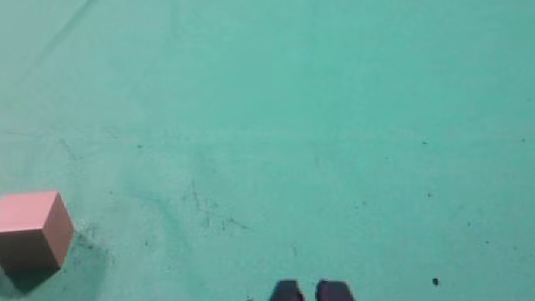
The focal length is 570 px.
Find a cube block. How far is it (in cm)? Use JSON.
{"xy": [29, 232], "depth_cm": 29.4}
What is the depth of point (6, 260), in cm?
30.4
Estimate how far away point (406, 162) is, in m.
0.363
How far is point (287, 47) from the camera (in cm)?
49.4
